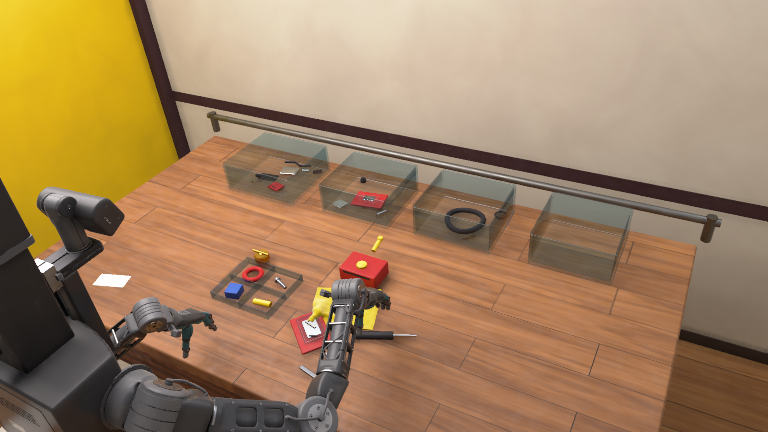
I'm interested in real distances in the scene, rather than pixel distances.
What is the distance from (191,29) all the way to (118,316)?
5.604ft

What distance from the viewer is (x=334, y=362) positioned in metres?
1.393

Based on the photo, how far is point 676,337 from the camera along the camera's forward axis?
5.772ft

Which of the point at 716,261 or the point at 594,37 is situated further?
the point at 716,261

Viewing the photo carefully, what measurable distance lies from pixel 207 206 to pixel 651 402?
1778 millimetres

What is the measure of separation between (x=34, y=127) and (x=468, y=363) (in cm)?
233.1

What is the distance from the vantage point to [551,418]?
157.1 centimetres

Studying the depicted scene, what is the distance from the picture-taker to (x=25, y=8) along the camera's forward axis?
8.738 feet

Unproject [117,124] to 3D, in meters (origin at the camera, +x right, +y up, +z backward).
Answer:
(-1.427, 0.490, -3.225)

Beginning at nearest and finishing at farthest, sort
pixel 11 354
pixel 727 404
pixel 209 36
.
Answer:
pixel 11 354
pixel 727 404
pixel 209 36

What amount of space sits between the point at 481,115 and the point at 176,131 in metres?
1.914

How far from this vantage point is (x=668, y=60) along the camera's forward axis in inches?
81.92

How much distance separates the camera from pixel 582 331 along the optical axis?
1.803m

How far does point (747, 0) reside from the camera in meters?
1.874

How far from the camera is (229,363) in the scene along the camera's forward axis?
1.801 meters

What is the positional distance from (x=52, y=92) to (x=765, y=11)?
2933 mm

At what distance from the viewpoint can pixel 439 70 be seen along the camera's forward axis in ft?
8.324

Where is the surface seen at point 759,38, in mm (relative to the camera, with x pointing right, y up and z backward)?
(1193, 564, -1914)

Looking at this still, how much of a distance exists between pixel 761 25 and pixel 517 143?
95.0cm

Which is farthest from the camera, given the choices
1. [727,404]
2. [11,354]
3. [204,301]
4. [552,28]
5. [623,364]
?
[727,404]

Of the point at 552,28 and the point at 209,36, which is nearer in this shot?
the point at 552,28

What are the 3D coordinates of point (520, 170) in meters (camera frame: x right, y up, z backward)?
(0.592, 0.197, -2.611)
